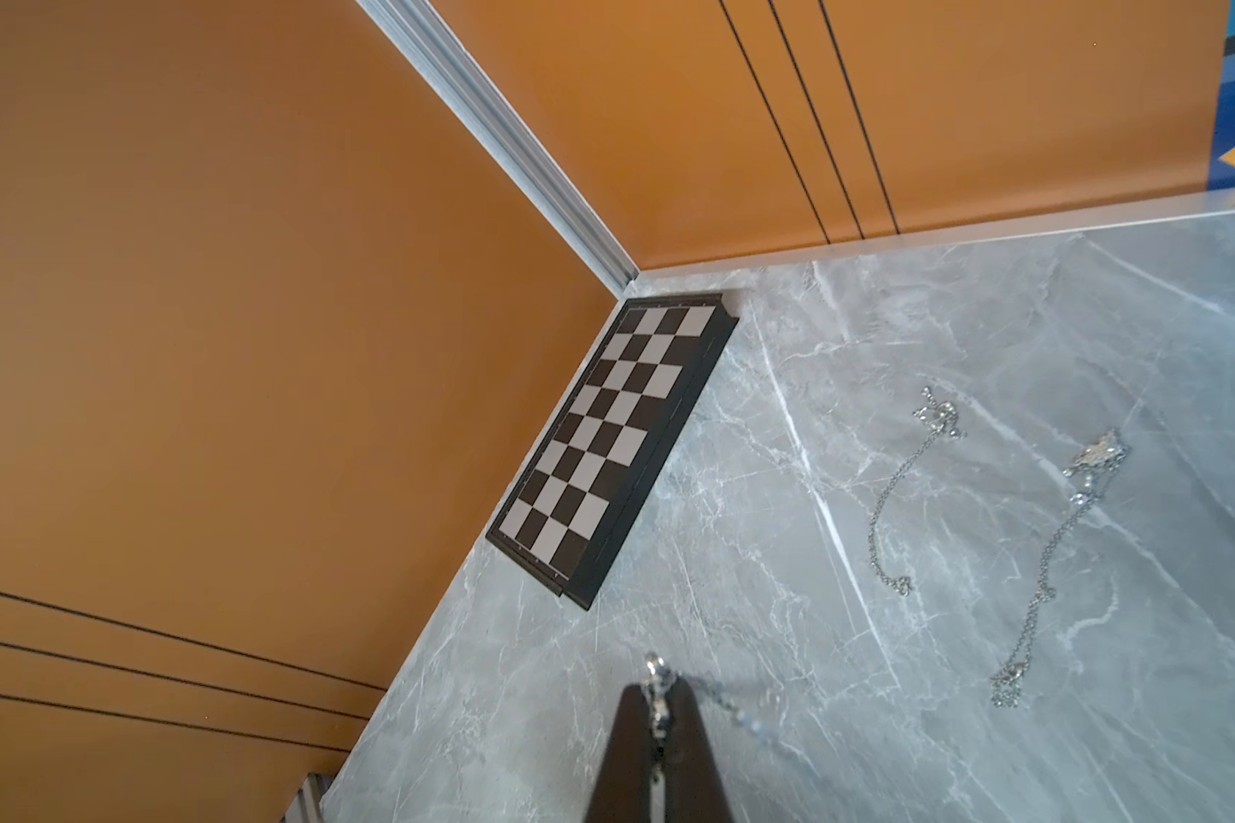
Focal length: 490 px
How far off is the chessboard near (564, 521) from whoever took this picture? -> Approx. 47.0 centimetres
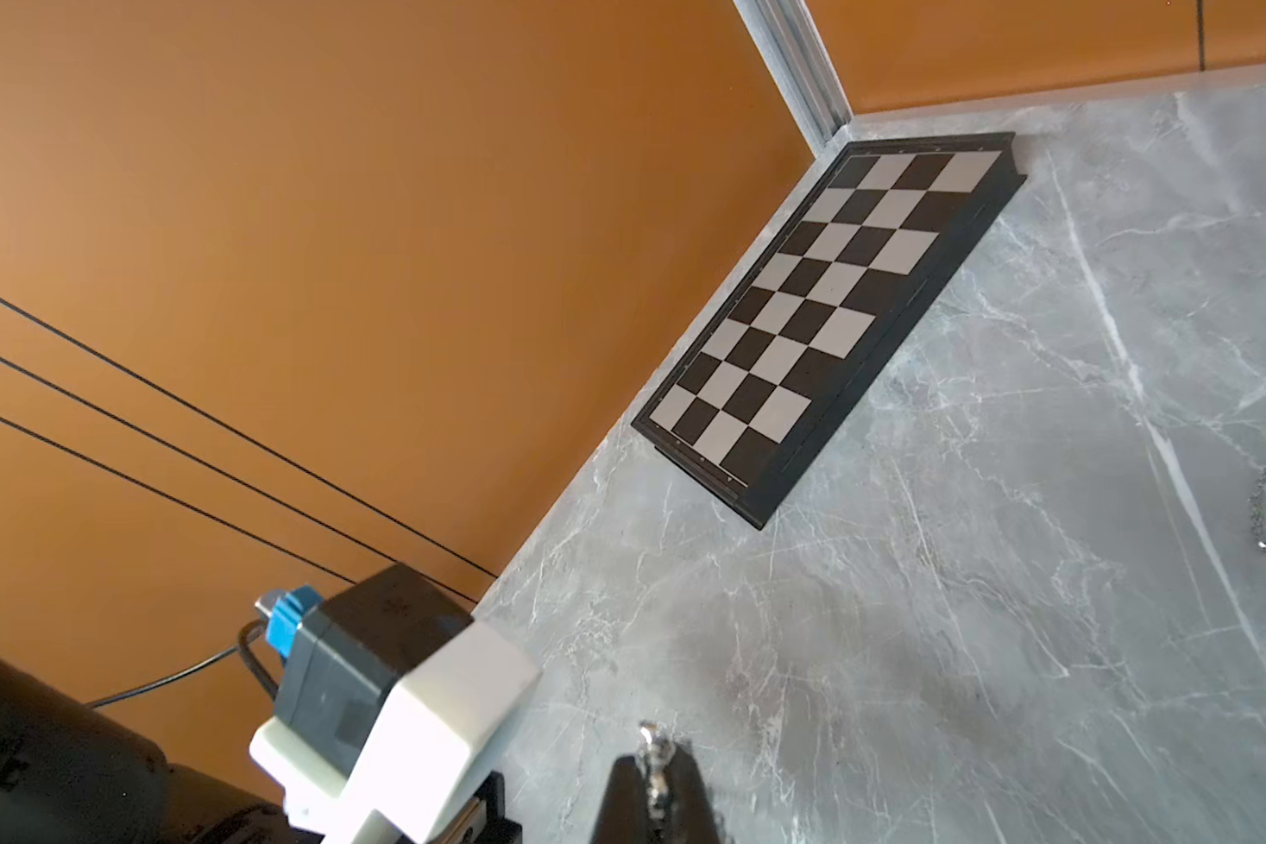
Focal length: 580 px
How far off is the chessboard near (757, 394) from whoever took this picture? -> Approx. 43.8 centimetres
